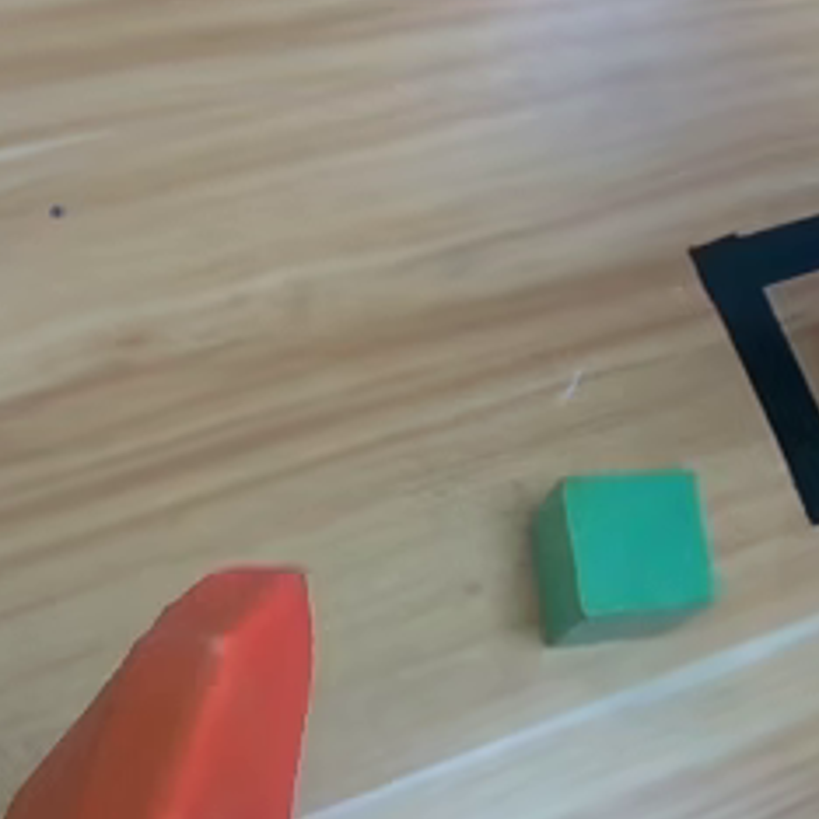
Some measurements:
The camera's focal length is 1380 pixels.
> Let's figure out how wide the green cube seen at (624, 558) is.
55 millimeters
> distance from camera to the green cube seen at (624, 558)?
383 millimeters
